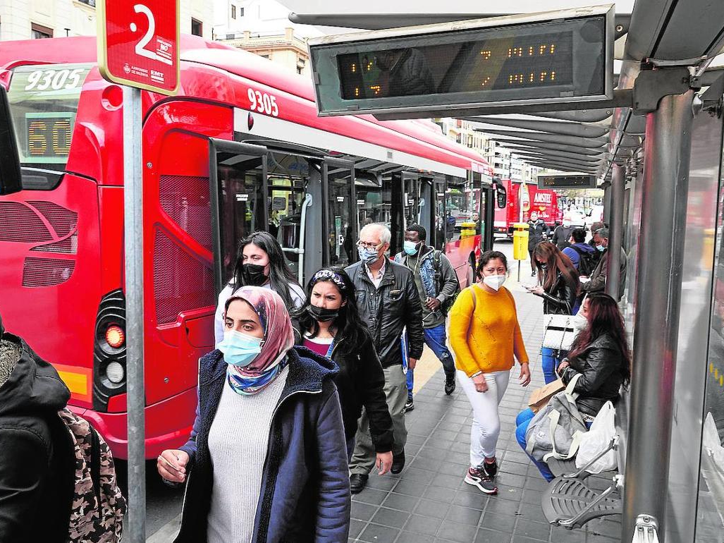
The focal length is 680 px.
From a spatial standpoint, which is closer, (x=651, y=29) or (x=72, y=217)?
(x=651, y=29)

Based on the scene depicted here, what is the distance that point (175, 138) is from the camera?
15.3ft

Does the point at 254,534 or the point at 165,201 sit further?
the point at 165,201

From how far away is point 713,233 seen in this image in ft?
11.4

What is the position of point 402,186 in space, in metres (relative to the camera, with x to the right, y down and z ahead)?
(0.59, -1.23, 9.76)

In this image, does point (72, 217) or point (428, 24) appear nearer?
point (428, 24)

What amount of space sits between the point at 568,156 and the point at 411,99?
7.90 metres

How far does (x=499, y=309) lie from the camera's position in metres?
5.06

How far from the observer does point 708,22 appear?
2368 millimetres

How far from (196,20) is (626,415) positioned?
3379 cm

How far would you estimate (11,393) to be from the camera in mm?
1959

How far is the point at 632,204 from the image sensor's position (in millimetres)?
10350

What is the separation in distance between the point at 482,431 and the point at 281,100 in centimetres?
332

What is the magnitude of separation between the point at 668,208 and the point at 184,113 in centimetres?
320

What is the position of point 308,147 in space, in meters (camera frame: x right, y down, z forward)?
(-0.52, -1.21, 6.57)

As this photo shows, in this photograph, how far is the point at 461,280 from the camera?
13.6 m

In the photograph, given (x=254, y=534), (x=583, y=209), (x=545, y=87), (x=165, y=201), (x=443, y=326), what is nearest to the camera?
(x=254, y=534)

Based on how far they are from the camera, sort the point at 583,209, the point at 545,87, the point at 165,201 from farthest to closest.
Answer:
1. the point at 583,209
2. the point at 165,201
3. the point at 545,87

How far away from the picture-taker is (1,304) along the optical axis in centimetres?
477

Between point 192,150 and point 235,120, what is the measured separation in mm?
574

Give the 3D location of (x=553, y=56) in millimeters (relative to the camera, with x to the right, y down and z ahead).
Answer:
(785, -882, 2786)

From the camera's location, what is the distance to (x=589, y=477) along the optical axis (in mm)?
4776

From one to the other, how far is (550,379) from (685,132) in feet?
12.7
